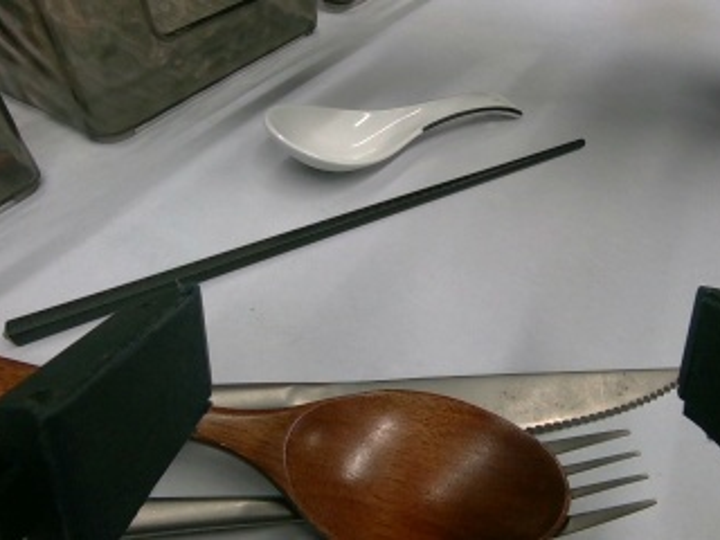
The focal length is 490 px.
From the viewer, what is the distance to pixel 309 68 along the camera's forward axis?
0.261m

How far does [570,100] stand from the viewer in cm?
26.3

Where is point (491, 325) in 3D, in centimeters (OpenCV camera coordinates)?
(4.4, 1.9, 16.1)

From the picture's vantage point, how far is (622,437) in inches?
5.36

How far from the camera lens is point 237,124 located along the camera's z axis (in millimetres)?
223

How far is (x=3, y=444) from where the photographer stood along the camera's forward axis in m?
0.057

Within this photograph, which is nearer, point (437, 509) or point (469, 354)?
point (437, 509)

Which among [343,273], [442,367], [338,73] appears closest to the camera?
[442,367]

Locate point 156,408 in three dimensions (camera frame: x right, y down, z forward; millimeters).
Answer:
(-30, 21, 75)

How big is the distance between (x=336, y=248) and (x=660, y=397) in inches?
4.64

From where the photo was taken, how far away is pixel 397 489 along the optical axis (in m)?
0.111

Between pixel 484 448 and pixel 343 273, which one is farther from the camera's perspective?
pixel 343 273

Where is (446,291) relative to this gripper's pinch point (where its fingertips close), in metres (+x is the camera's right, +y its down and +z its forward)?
(0.011, 0.000, 0.056)

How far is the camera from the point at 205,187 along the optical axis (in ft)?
0.639

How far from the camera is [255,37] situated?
0.808 ft

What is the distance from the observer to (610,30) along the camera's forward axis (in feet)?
1.092

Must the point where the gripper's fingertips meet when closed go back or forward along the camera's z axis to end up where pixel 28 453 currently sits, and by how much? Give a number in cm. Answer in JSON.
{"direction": "back", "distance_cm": 5.5}

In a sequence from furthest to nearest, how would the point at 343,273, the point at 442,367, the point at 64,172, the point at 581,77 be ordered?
the point at 581,77 > the point at 64,172 > the point at 343,273 > the point at 442,367

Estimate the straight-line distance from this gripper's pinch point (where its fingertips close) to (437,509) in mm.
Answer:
47

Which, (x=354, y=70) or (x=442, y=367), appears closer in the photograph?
(x=442, y=367)

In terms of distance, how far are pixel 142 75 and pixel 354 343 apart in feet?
0.463

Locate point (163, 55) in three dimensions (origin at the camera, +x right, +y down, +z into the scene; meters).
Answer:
(-0.080, -0.088, 0.206)

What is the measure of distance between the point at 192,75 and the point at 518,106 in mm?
161

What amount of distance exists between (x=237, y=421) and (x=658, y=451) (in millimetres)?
118

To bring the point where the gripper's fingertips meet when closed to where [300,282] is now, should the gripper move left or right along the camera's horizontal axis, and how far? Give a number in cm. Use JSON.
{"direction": "left", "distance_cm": 3.9}

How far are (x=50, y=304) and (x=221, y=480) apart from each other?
0.079 m

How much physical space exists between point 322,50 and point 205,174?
0.390 ft
